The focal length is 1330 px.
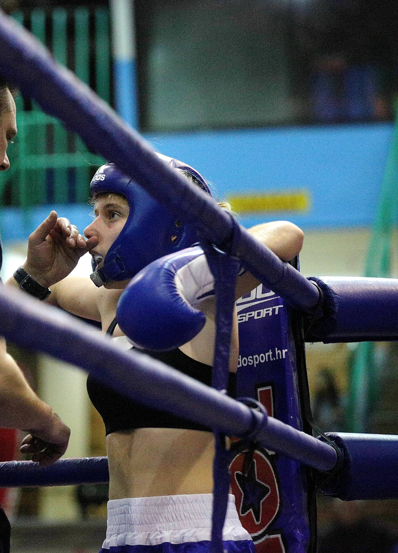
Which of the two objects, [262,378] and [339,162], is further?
[339,162]

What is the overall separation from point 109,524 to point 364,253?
9.41 m

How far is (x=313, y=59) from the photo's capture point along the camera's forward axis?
11.8 m

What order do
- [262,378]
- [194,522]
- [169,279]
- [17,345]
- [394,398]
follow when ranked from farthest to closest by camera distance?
[394,398] > [262,378] > [194,522] > [169,279] > [17,345]

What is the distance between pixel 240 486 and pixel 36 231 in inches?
27.2

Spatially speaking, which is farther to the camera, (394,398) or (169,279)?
(394,398)

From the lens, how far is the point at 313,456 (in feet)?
6.43

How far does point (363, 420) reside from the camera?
7934 mm

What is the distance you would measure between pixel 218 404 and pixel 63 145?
410 inches

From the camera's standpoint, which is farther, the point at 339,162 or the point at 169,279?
the point at 339,162

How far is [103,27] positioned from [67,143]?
1050 millimetres

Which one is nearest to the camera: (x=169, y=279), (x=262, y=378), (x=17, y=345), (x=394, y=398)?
(x=17, y=345)

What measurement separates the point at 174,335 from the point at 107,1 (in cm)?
1071

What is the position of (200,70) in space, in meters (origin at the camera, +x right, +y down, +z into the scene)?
(0.02, -1.85, 11.96)

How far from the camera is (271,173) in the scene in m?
10.8

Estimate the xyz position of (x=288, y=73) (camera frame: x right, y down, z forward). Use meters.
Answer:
(0.80, -1.81, 11.91)

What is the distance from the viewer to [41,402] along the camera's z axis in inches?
82.6

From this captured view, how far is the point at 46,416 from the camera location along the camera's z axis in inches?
83.6

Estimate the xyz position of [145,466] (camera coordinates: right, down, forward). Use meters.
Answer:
(-0.09, 0.31, 2.15)

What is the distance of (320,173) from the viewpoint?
420 inches

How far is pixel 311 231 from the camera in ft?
35.3

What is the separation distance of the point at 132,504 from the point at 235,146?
8909 mm

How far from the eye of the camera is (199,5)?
12000 millimetres
